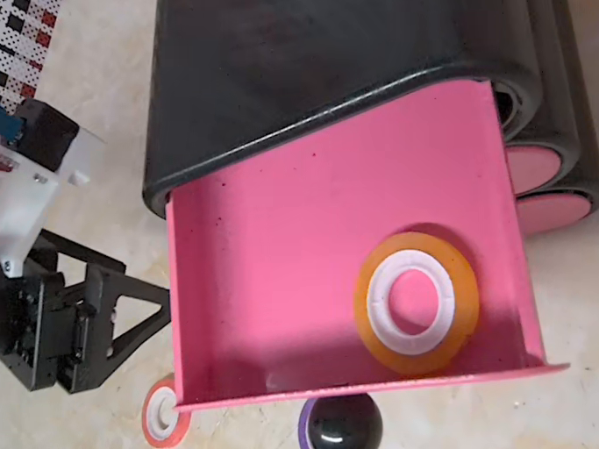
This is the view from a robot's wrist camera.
distance between the surface at <253, 69> and the surface at <348, 24>: 5.0 centimeters
distance between the surface at <583, 124> and the surface at <456, 137>: 10.7 centimeters
distance between the surface at <194, 260> and the surface at <441, 110>: 14.5 centimeters
